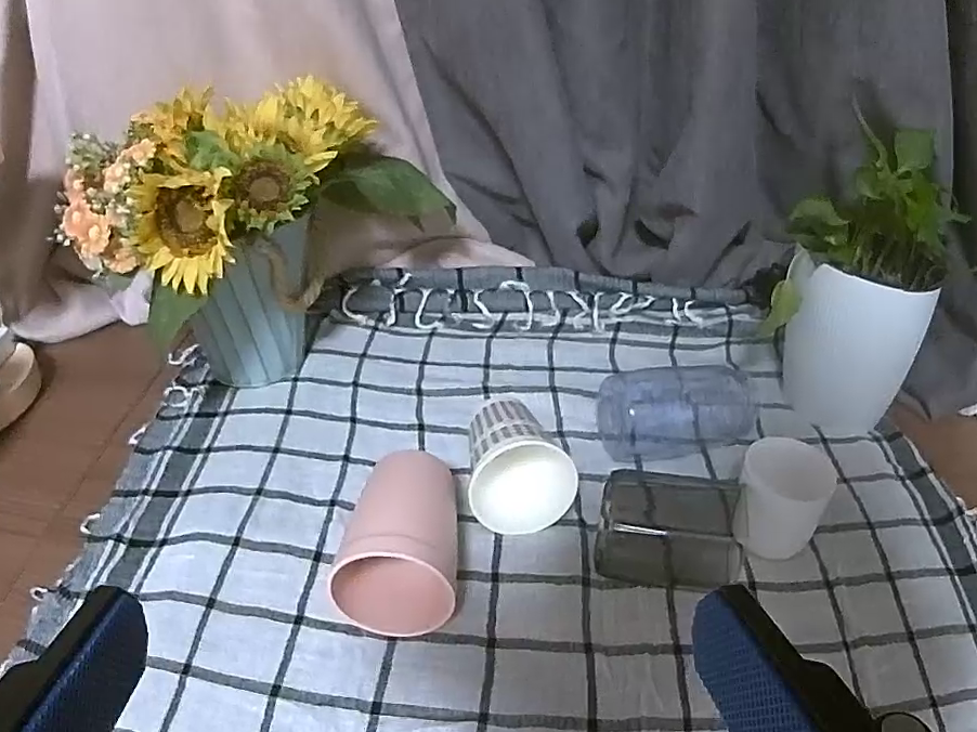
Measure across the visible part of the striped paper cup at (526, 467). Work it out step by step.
True span ≈ 7.3 cm
Edge pixels: (470, 467), (576, 467)
Span in pixels = 576 - 470 = 106 px
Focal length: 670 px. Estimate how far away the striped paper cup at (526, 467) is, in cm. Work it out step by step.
Depth = focal length · true span / span in pixels = 670 · 7.3 / 106 = 46.1 cm
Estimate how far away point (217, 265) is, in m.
0.464
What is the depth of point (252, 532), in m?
0.466
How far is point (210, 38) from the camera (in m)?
0.569
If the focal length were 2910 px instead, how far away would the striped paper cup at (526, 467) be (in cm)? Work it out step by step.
Depth = focal length · true span / span in pixels = 2910 · 7.3 / 106 = 200.4 cm
